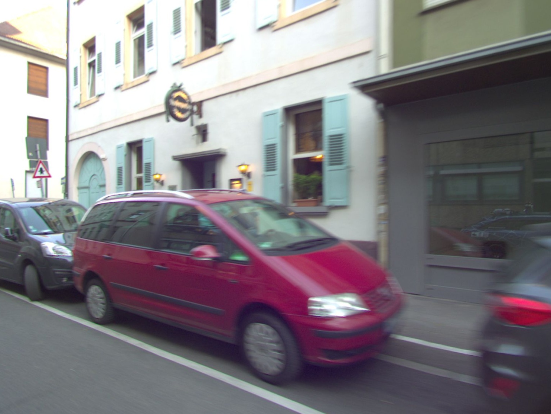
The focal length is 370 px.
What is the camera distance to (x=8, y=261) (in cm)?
627

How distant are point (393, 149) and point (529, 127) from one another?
5.74 feet

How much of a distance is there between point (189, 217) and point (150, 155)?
20.5 feet

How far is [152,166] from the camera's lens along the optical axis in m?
10.1

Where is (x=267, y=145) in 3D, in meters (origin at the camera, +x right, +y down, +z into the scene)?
(-0.19, -1.24, 7.72)

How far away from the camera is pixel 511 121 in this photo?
17.4 feet

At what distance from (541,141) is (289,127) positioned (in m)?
6.33

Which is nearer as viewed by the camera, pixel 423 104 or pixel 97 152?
pixel 423 104

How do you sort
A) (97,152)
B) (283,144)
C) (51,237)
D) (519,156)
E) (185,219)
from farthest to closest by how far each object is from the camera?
1. (97,152)
2. (519,156)
3. (283,144)
4. (51,237)
5. (185,219)

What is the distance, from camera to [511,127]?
5.29 m

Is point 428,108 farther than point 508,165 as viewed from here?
No

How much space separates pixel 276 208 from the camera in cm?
431

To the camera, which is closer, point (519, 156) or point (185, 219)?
point (185, 219)

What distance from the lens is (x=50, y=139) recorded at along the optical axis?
23.7m

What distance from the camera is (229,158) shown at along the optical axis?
27.7 feet

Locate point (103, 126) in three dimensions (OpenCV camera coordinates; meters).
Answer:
(-5.64, -2.57, 11.66)

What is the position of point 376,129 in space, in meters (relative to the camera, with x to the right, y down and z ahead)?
(1.70, -1.28, 6.46)

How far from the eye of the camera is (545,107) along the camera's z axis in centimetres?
511

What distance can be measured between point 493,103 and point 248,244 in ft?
12.8

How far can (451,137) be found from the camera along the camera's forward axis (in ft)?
18.9

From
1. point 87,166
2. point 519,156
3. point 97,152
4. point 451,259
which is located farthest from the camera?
point 87,166

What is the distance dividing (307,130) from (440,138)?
285 centimetres

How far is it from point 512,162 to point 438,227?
539 centimetres
